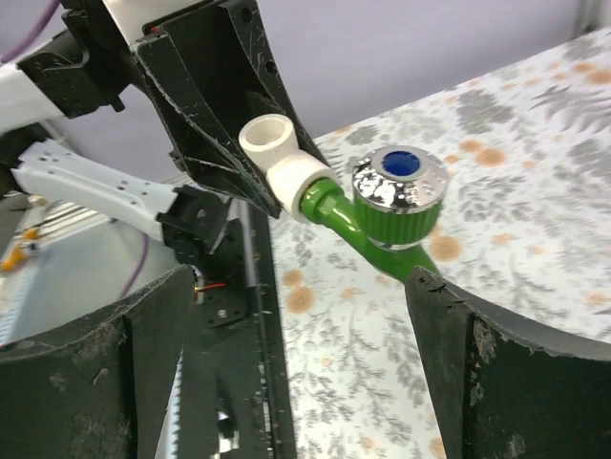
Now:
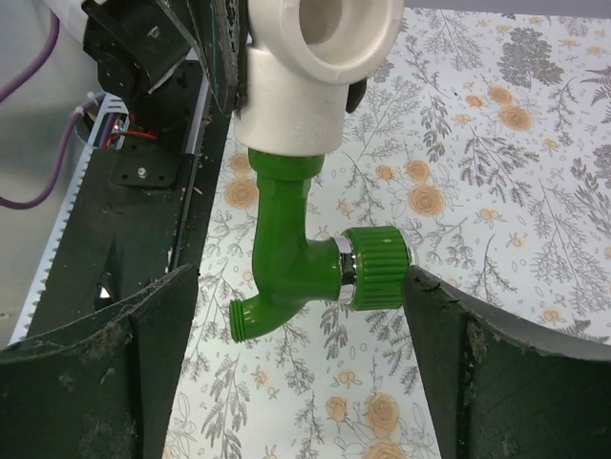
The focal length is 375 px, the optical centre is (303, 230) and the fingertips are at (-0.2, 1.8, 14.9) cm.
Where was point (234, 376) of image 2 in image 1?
[343, 449]
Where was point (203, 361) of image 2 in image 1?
[315, 445]
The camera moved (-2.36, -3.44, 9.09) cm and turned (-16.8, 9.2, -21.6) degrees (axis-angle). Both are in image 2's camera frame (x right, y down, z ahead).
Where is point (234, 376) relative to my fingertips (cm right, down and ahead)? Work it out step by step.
Same point in image 1: (343, 449)
Lens distortion: small
Without the rotation = (343, 449) rotated by (16.8, -9.2, 21.6) degrees = (227, 312)
Disparity in y = 312 - 376 = -64 px
Pixels from centre = 312 - 230 = 82 px
Depth = (focal length * move down - pixels from centre * move ahead) / disparity = (375 * (-3.44) - 82 * 9.09) / (-64) = (-1290 - 745.38) / (-64) = -2035.38 / (-64) = 31.8 cm
Right of the camera = (x - centre x) * depth / focal length = (234 - 303) * 31.8 / 375 = -5.9 cm
Down from the camera = (y - centre y) * depth / focal length = (376 - 230) * 31.8 / 375 = 12.4 cm
Offset = (right, down, depth) - fingertips = (-5.9, 12.4, 31.8) - (-0.2, 1.8, 14.9) = (-5.7, 10.6, 16.9) cm
Would the fingertips close on that exact spot? no
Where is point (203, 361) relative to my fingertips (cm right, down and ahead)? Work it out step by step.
Same point in image 1: (315, 445)
Lens distortion: small
Without the rotation = (315, 445) rotated by (16.8, -9.2, 21.6) degrees = (204, 302)
Disparity in y = 302 - 361 = -59 px
Pixels from centre = 302 - 230 = 72 px
Depth = (focal length * move down - pixels from centre * move ahead) / disparity = (375 * (-3.44) - 72 * 9.09) / (-59) = (-1290 - 654.48) / (-59) = -1944.48 / (-59) = 33.0 cm
Right of the camera = (x - centre x) * depth / focal length = (203 - 303) * 33.0 / 375 = -8.8 cm
Down from the camera = (y - centre y) * depth / focal length = (361 - 230) * 33.0 / 375 = 11.5 cm
Offset = (right, down, depth) - fingertips = (-8.8, 11.5, 33.0) - (-0.2, 1.8, 14.9) = (-8.6, 9.7, 18.1) cm
Would the fingertips close on that exact spot? no
